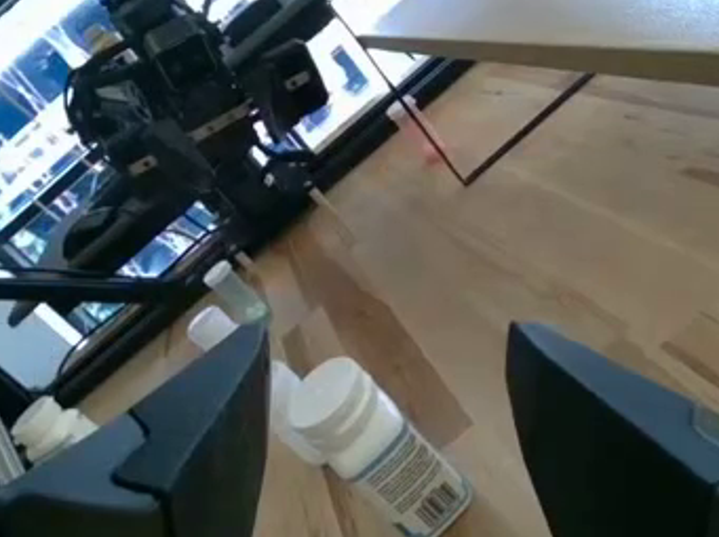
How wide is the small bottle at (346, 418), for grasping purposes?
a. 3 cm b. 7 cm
a
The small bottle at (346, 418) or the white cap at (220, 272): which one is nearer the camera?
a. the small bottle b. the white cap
a
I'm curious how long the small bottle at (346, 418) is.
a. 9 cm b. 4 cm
a
